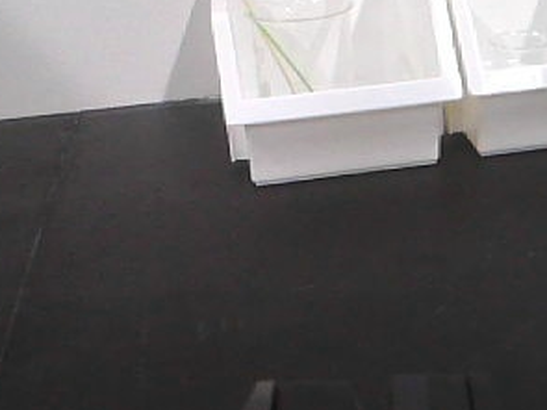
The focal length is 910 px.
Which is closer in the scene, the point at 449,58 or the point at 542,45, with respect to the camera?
the point at 449,58

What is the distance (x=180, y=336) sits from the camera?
0.480m

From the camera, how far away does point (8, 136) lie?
2.578 feet

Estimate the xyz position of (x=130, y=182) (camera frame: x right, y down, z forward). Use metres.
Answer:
(-0.101, -0.016, 0.668)

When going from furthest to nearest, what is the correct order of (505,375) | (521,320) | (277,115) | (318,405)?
(277,115) → (521,320) → (505,375) → (318,405)

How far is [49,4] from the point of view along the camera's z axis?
791mm

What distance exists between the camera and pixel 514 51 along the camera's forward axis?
805 millimetres

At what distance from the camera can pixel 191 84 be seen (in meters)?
0.828

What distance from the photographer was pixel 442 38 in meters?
0.608

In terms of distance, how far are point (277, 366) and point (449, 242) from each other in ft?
0.486

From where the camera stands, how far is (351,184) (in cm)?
62.7

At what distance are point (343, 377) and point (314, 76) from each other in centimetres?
32.6

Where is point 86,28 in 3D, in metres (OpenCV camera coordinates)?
(-0.157, -0.149, 0.802)

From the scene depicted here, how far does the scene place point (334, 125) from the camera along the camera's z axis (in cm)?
61.7

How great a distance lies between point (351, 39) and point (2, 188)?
30.4cm

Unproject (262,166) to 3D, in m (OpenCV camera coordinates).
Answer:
(-0.007, -0.027, 0.632)

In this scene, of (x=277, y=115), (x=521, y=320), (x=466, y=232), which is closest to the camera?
(x=521, y=320)

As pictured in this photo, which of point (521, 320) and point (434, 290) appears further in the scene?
point (434, 290)

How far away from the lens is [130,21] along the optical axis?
0.801m

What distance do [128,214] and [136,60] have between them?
0.236 metres

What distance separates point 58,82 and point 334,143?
30.4 centimetres

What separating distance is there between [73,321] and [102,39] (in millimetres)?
365
